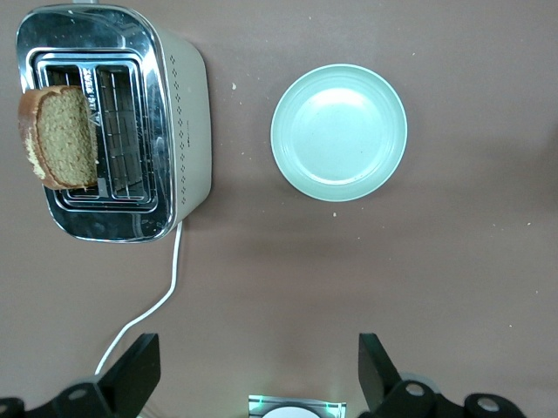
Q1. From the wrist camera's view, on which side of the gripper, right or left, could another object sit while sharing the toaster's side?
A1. left

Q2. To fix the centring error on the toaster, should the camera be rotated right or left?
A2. left

